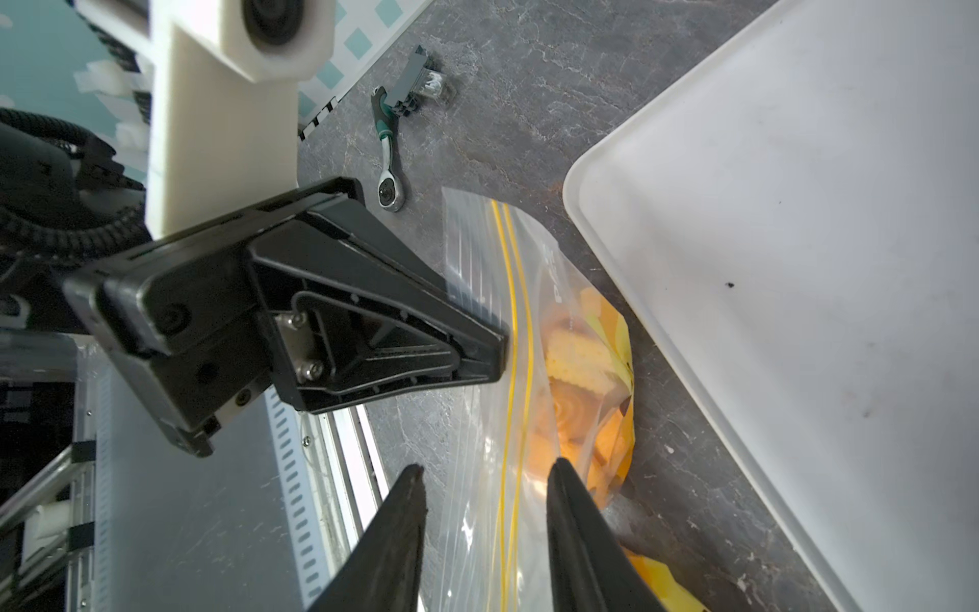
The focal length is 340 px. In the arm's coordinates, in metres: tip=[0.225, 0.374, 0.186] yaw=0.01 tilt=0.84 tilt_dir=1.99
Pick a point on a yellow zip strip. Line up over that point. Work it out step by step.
Yellow zip strip: pixel (514, 324)
Where the gripper would land: (580, 439)
Offset right in the image: about 0.007 m, ignoring height (the point only appears left of the landing spot because of the viewpoint)
Offset up in the image: about 0.045 m
Image right, in the arm's axes = (cos(yaw), sin(yaw)) = (cos(0.01), sin(0.01)) = (1.000, 0.010)
Image up, in the arm's axes = (-sin(yaw), cos(yaw)) = (-0.010, 1.000)
Move = offset right * image right + offset up * image up = 0.007 * (1.000, 0.010) + 0.045 * (-0.010, 1.000) = (0.007, 0.045) m
Goal = tip + move = (0.225, 0.374) + (0.007, 0.045) = (0.232, 0.419) m
Distance to move = sqrt(0.007^2 + 0.045^2) = 0.046 m
Lined up already (within 0.02 m)? 0.046 >= 0.02, so no
